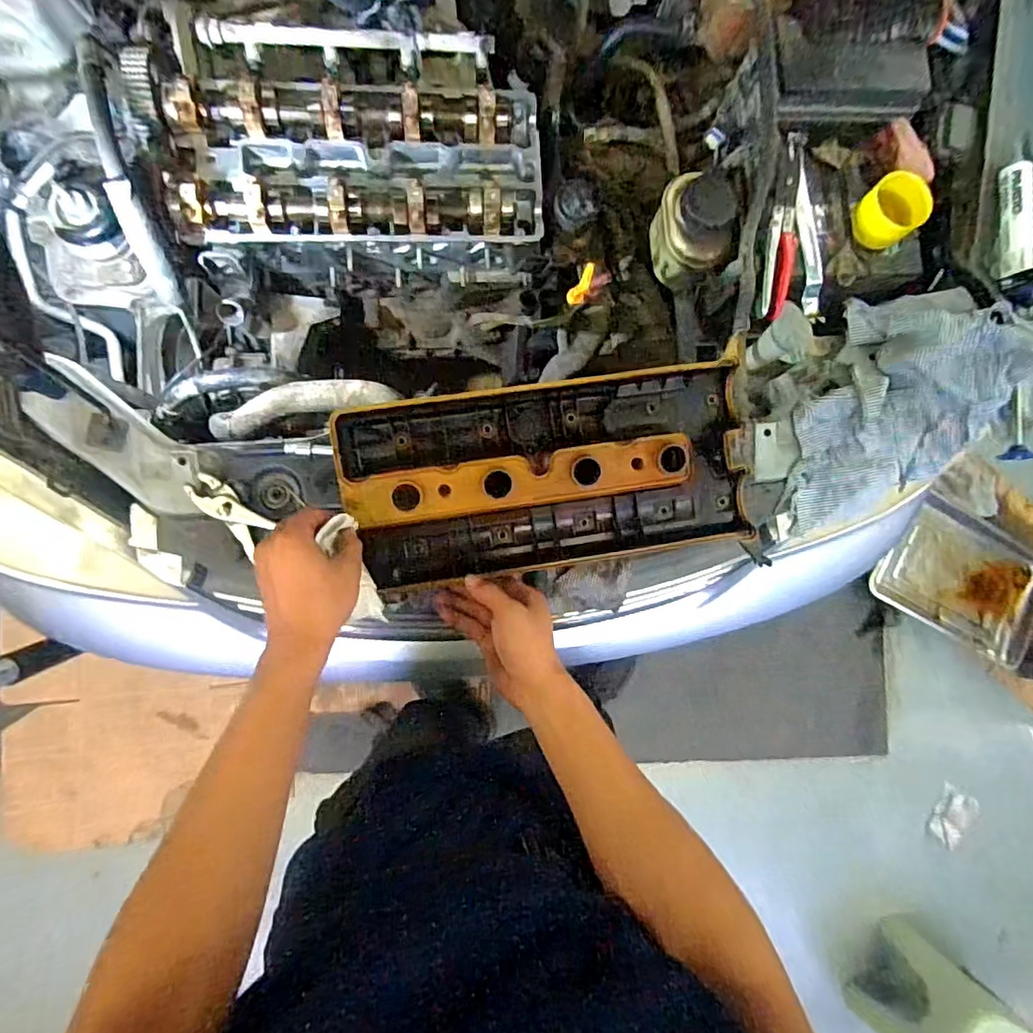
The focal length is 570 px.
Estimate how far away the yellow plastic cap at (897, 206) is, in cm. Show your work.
Opposite edges: (923, 179), (857, 245)
True span ~ 11.3 cm
Apparent span = sqrt((923 - 857)**2 + (245 - 179)**2) = 93 px
Distance from the camera = focal length * true span / apparent span = 570 * 11.3 / 93 = 69.3 cm
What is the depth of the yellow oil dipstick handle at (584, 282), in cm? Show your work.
Opposite edges: (595, 264), (567, 305)
True span ~ 6.0 cm
Apparent span = sqrt((595 - 567)**2 + (305 - 264)**2) = 50 px
Distance from the camera = focal length * true span / apparent span = 570 * 6.0 / 50 = 68.4 cm
